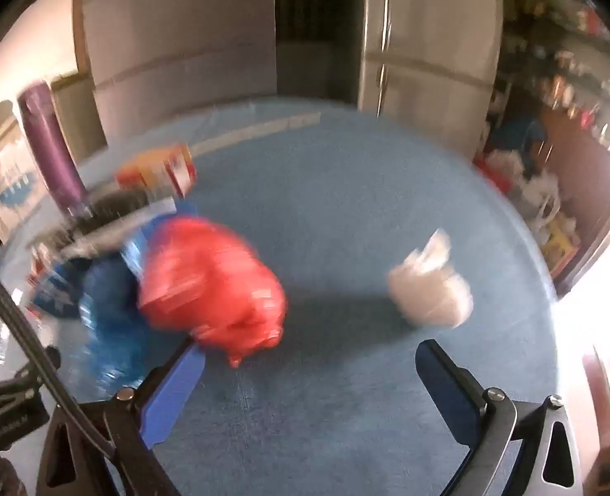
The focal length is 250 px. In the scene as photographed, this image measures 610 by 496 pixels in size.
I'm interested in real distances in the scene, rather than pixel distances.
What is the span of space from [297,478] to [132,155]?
1.656 ft

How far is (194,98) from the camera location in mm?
566

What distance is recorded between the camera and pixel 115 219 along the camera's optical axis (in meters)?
0.166

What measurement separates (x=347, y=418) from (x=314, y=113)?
50.0 cm

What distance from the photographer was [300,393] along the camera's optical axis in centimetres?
12.4

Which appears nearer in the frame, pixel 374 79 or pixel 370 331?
pixel 370 331

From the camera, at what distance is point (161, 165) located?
215mm

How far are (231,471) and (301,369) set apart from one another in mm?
74

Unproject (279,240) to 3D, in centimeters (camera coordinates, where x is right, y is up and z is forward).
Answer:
(-2.1, 0.6, 20.5)

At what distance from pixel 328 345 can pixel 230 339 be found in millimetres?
75

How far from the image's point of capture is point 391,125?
431mm

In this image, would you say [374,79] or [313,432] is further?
[374,79]

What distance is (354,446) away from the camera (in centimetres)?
10.2

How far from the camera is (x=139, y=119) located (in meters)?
0.562

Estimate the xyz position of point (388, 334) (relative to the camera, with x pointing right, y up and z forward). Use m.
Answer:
(0.053, -0.054, 0.149)

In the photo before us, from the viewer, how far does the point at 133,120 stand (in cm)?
55.6

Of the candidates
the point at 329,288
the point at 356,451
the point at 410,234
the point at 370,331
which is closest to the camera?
the point at 356,451

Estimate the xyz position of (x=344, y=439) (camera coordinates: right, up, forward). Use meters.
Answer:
(0.021, -0.100, 0.105)

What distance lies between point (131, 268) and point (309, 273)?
0.393 feet

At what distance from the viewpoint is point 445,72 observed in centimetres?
56.4

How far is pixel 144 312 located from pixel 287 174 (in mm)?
227

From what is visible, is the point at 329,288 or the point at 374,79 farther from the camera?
the point at 374,79

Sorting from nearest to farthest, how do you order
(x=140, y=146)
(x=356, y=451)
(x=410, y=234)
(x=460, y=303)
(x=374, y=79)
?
(x=356, y=451) < (x=460, y=303) < (x=410, y=234) < (x=140, y=146) < (x=374, y=79)
